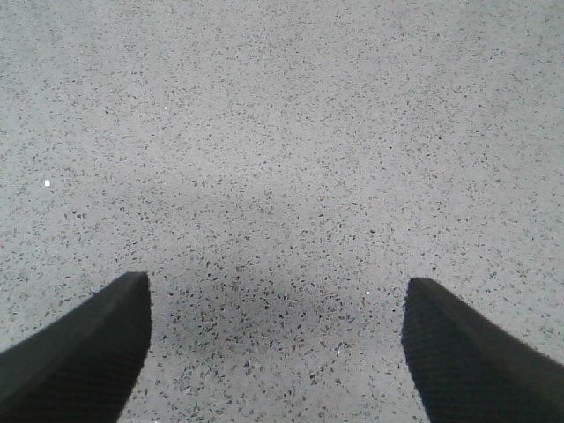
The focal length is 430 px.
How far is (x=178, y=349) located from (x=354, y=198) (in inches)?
6.02

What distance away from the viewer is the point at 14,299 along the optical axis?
268mm

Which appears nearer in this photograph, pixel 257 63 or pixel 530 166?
pixel 530 166

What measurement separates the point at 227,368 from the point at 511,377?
0.204m

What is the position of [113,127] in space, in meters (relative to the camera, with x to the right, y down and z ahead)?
(-0.128, -0.057, 0.336)

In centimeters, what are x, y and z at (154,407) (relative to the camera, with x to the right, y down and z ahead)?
(-6.9, 11.4, 24.1)

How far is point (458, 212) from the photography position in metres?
0.306

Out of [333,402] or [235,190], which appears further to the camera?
[235,190]

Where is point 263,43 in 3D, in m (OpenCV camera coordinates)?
(-0.014, -0.140, 0.388)

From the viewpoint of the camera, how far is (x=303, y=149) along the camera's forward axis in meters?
0.330

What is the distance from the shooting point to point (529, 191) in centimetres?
31.6

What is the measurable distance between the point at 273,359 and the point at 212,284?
0.195 ft

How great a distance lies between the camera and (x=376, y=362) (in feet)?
0.835

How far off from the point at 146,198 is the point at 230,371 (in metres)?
0.131

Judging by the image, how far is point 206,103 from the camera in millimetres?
351

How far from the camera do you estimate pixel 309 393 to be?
0.246 meters

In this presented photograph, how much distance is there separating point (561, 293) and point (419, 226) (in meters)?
0.095

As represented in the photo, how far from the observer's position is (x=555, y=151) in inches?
13.21

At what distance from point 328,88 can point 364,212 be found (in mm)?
119

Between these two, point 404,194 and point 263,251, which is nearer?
point 263,251

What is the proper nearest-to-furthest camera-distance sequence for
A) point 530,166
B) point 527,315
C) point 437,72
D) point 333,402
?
point 333,402 → point 527,315 → point 530,166 → point 437,72

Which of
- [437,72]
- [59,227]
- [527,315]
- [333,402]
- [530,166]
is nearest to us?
[333,402]

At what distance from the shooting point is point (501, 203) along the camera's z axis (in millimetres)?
311
